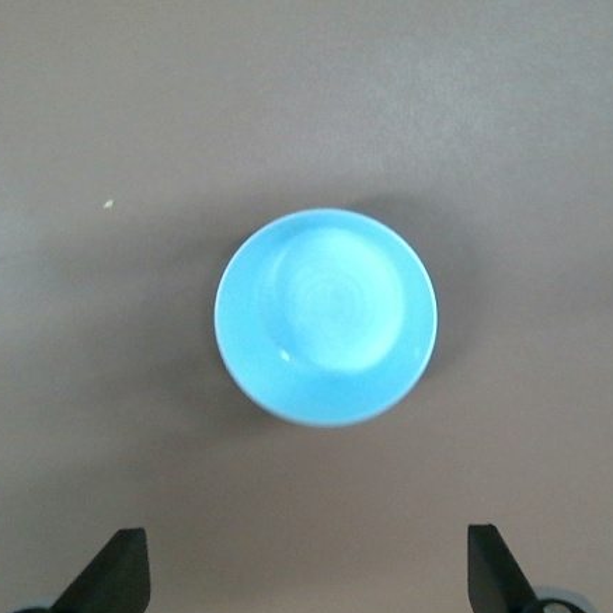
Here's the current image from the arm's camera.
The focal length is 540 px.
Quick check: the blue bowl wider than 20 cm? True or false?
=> false
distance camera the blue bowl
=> 33.9 cm
